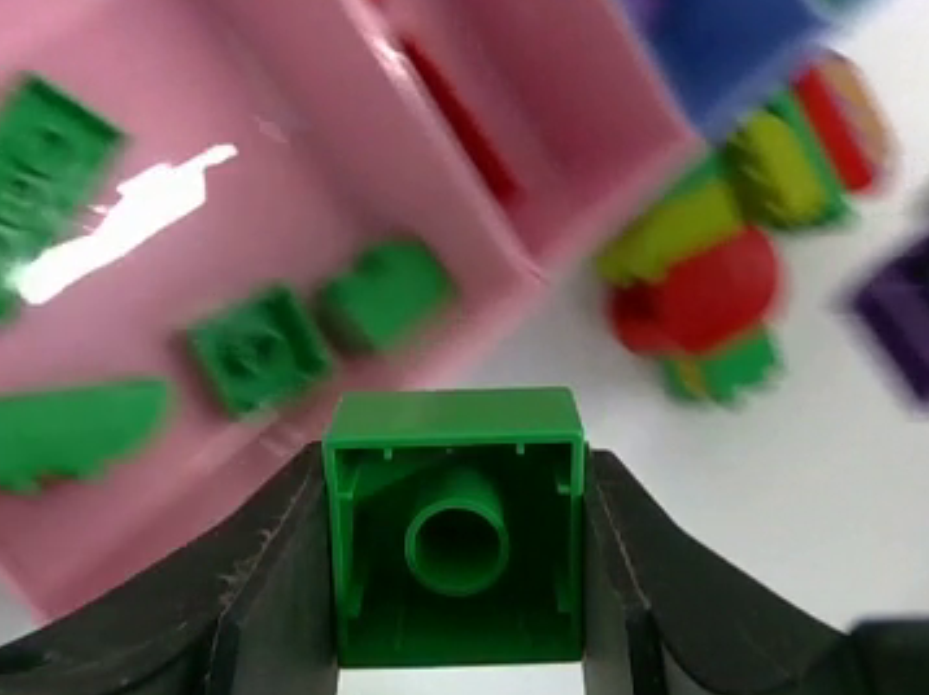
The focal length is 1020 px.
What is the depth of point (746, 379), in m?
0.376
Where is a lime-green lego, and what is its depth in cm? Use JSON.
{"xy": [40, 436], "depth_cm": 25.3}
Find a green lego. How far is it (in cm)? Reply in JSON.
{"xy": [45, 151], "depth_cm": 27.6}
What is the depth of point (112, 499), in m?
0.289
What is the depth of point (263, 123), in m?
0.313
